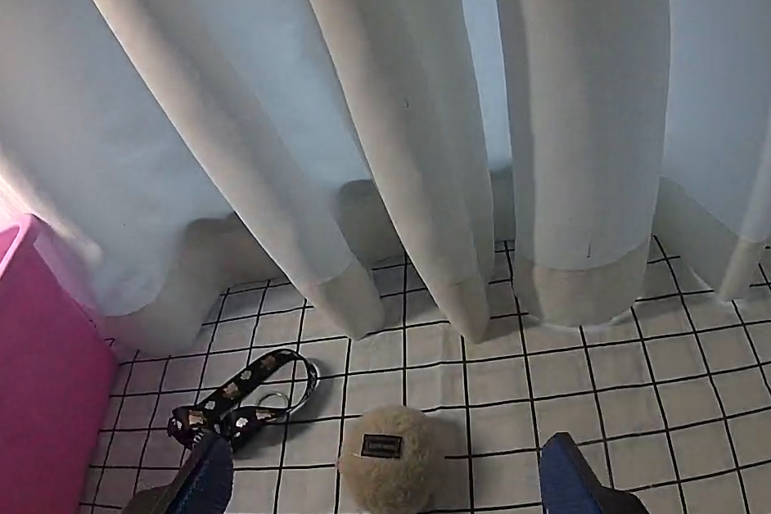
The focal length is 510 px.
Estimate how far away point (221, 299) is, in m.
0.499
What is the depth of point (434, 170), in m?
0.274
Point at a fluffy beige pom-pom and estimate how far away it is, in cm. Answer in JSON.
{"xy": [385, 462], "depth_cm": 30.4}
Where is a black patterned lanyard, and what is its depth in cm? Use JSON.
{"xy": [213, 417], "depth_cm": 36.4}
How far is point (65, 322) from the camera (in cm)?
39.4
